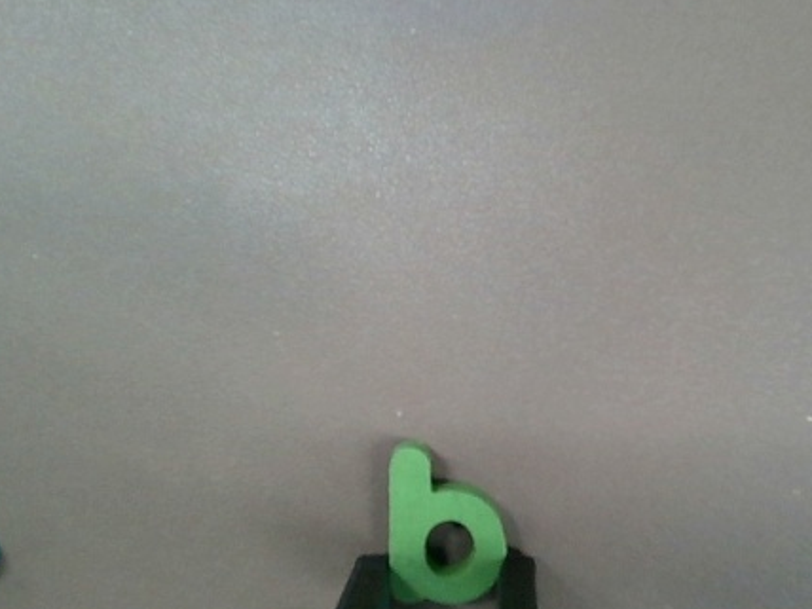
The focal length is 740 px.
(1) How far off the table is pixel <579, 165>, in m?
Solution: 0.000 m
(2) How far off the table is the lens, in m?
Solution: 0.159 m
